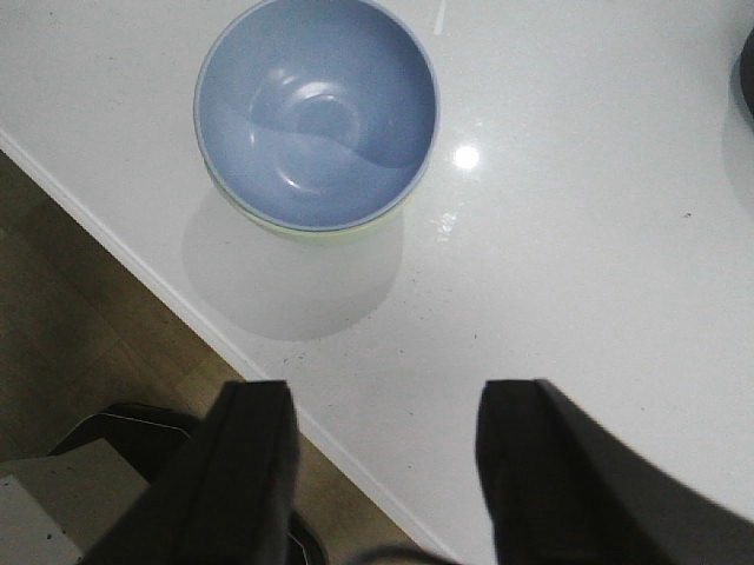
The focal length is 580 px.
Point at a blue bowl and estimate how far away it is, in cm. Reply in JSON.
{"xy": [315, 102], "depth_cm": 37.4}
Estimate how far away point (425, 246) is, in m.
0.375
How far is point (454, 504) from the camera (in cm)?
32.3
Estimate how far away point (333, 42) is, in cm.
34.9
